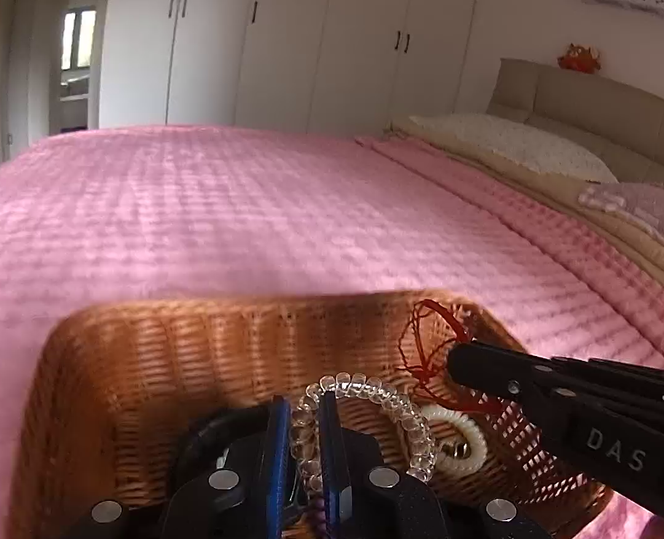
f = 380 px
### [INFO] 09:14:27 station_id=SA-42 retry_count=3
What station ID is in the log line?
SA-42

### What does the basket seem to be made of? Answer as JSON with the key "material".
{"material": "wicker"}

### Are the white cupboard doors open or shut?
They are shut

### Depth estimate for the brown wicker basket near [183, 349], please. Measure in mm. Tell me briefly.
205 millimeters from the camera.

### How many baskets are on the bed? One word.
One

